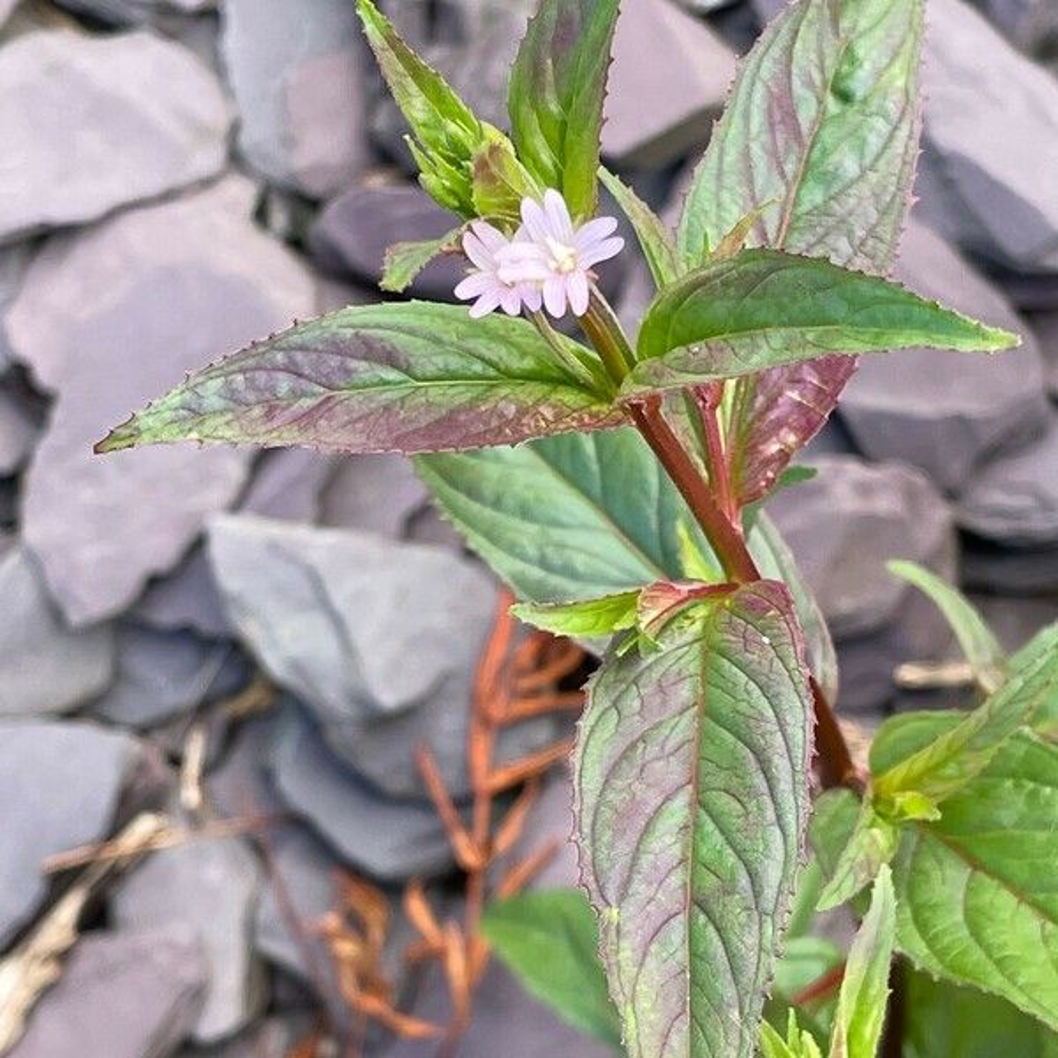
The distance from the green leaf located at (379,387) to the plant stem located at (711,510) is 4.2 centimetres.
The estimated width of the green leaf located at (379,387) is 1.6 centimetres.
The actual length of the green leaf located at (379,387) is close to 5.4 centimetres.
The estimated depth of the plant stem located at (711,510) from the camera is 24.3 centimetres.
